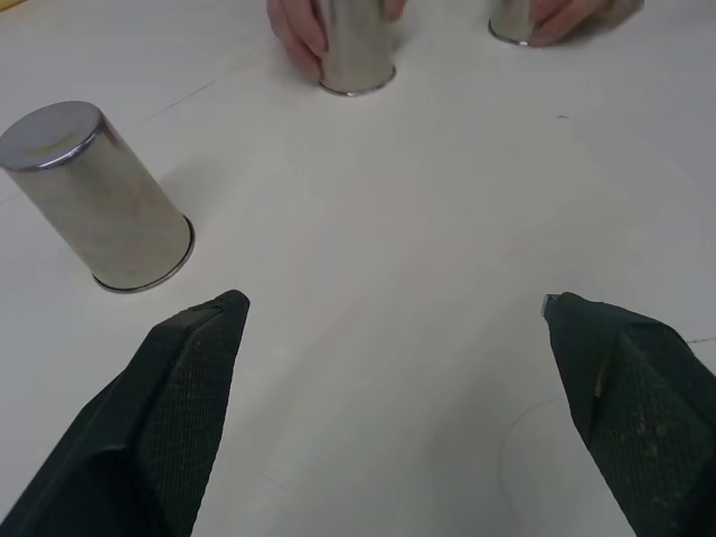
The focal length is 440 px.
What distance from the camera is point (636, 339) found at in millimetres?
70

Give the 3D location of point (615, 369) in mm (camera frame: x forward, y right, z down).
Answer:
(73, 43, 17)

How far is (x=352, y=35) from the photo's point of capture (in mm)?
287

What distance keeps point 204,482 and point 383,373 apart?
0.127 metres

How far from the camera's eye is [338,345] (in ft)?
0.690

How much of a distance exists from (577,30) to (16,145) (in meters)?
0.371

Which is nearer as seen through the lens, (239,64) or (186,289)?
(186,289)

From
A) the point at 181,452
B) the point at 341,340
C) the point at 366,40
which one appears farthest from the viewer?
the point at 366,40

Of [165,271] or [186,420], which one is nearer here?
[186,420]

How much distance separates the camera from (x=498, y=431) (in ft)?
0.558

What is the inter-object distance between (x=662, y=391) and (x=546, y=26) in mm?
335

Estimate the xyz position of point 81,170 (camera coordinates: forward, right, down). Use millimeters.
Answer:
(191, -122, -44)

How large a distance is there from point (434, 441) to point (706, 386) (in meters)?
0.128

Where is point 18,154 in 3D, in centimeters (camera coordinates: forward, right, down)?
(18.8, -14.7, -5.0)

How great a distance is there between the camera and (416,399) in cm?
18.7

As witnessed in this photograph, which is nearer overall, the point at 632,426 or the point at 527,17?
the point at 632,426

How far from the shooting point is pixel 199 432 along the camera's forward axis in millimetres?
74

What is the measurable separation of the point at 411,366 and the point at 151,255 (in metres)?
0.154

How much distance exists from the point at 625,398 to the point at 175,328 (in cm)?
7.5

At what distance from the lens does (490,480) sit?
0.163m

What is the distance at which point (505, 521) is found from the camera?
0.505 feet

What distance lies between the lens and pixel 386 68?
0.320m

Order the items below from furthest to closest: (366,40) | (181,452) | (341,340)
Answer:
1. (366,40)
2. (341,340)
3. (181,452)
